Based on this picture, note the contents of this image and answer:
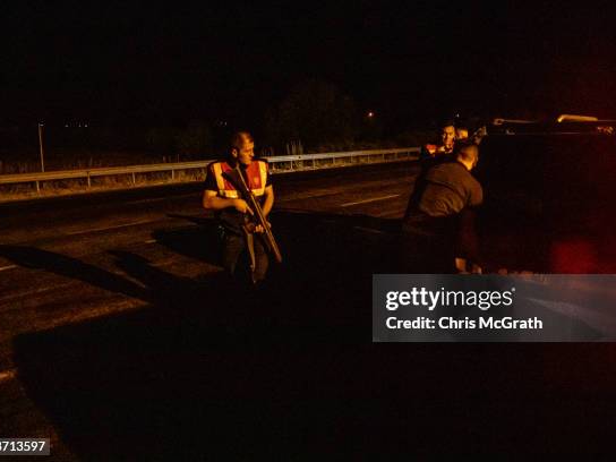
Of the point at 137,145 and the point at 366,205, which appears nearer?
the point at 366,205

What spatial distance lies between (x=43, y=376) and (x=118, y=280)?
3246mm

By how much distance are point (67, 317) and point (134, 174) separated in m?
17.0

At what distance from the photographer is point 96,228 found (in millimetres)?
12537

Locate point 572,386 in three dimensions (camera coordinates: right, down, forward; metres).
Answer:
(1.93, 1.14, 4.89)

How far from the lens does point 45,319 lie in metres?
6.77

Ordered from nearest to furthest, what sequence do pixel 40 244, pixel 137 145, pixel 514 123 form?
pixel 514 123 < pixel 40 244 < pixel 137 145

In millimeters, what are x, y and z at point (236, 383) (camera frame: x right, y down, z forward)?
(-537, 1138, 5002)

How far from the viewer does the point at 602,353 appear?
18.4 feet

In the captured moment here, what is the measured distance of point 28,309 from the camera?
23.5 ft

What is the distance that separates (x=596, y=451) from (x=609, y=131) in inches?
160

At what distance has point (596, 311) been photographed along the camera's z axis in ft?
21.6

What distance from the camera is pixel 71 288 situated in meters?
8.06

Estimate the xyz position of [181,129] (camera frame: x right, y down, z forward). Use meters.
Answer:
(-9.69, -7.78, 51.38)

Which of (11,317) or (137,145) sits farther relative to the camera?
(137,145)

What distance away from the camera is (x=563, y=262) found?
5.90m

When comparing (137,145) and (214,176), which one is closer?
(214,176)

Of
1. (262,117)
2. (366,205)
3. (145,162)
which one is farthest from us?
(262,117)

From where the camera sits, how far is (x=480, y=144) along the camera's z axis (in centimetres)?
707

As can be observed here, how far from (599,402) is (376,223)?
8.37m

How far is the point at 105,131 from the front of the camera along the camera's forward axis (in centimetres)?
7727

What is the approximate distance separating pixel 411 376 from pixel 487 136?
3023 millimetres

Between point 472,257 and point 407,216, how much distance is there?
0.72m
